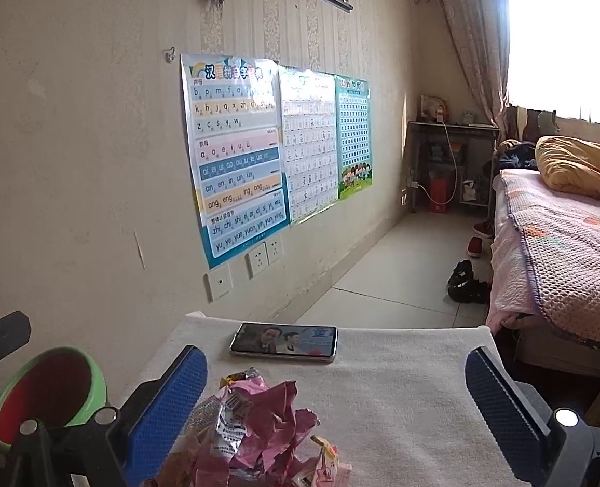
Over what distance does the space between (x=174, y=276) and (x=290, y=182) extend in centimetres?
55.8

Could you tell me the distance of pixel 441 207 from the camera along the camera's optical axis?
2383 millimetres

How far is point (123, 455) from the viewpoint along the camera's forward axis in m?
0.058

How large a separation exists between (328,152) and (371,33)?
0.891 meters

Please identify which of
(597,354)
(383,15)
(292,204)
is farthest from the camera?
(383,15)

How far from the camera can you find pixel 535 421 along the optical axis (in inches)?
2.13

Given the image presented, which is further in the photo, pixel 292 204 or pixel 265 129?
pixel 292 204

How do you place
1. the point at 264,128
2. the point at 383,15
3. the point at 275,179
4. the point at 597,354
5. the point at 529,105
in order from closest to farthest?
the point at 597,354 < the point at 264,128 < the point at 275,179 < the point at 383,15 < the point at 529,105

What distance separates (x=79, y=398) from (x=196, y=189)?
0.581 metres

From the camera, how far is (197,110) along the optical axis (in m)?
0.761

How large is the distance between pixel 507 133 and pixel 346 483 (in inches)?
109.69

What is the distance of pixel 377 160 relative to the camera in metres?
1.822

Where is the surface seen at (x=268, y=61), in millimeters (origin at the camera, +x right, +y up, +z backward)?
(-118, 603, -938)

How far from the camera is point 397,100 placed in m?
2.004

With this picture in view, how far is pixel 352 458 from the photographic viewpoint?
0.924 feet

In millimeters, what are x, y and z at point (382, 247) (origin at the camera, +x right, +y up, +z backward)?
(500, -20, -1906)

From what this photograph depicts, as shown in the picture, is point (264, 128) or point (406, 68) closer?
point (264, 128)

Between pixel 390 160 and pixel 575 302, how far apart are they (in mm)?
1749

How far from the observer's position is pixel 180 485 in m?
0.219

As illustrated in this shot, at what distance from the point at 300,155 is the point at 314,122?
6.50 inches

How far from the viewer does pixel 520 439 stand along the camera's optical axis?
0.185 feet

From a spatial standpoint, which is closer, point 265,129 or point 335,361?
point 335,361

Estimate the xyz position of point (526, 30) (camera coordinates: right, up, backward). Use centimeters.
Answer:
(187.3, 191.7, -177.7)
